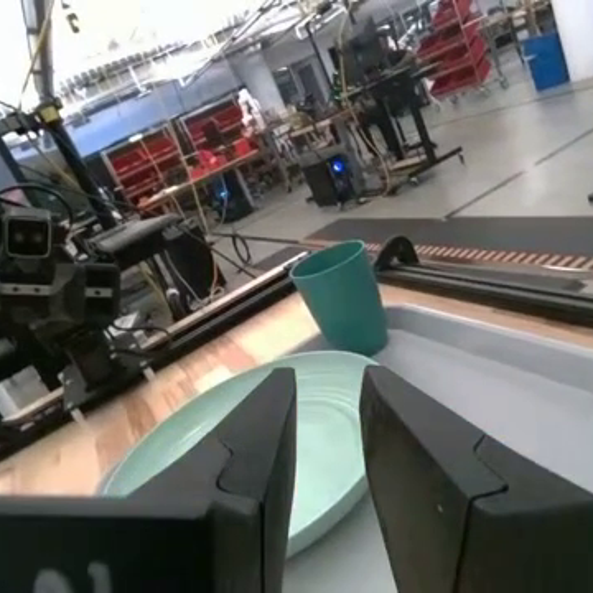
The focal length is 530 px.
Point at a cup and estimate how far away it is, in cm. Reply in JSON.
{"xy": [331, 277], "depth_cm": 52.6}
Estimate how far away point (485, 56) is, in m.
5.25
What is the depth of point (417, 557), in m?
0.08
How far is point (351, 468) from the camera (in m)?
0.39
